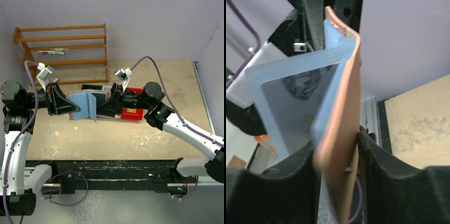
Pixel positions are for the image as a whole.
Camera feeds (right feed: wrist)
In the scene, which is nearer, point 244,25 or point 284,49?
point 284,49

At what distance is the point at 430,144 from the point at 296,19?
452mm

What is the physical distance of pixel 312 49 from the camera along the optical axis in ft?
0.680

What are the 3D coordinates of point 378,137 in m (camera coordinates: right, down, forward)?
(0.138, 0.087, 0.627)

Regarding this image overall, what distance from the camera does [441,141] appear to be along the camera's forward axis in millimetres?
486

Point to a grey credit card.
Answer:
(294,107)

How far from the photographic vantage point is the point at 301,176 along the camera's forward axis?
63 millimetres

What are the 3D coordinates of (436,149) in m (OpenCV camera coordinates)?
(0.262, 0.099, 0.482)

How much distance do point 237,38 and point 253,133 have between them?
0.384 metres

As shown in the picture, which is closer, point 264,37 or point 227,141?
point 264,37

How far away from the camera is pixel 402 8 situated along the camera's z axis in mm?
527

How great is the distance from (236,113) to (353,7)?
341mm

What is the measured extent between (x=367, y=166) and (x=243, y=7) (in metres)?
0.671

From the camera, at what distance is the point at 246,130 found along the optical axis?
1.456 feet

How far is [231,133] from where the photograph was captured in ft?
8.959

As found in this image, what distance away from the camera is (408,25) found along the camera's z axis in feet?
1.825

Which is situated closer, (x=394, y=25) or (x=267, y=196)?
(x=267, y=196)

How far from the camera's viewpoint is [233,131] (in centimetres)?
277.4
